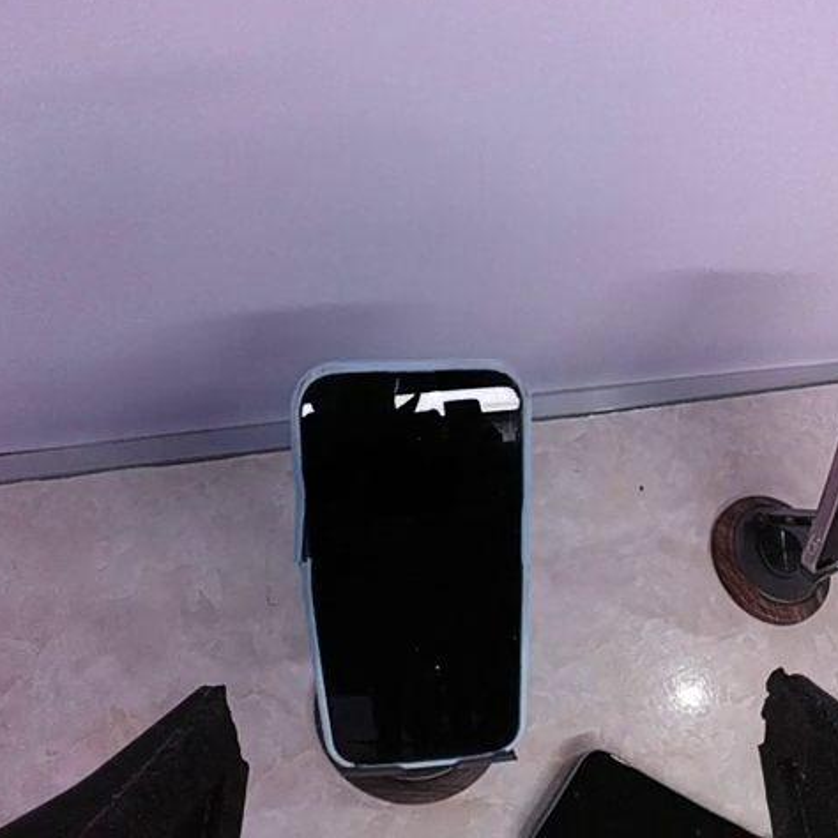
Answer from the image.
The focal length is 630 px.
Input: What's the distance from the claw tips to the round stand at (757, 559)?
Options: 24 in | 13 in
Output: 13 in
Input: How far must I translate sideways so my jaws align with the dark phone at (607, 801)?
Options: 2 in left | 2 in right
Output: 2 in right
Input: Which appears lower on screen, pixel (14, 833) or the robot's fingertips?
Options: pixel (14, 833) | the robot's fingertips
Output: pixel (14, 833)
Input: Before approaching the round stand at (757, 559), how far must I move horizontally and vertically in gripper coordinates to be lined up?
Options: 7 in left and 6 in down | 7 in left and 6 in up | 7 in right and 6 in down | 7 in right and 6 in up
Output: 7 in right and 6 in down
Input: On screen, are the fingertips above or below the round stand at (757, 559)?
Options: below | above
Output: below
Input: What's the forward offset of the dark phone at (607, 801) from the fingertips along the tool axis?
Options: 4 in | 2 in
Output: 4 in
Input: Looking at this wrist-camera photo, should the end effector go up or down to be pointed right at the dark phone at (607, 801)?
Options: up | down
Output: down
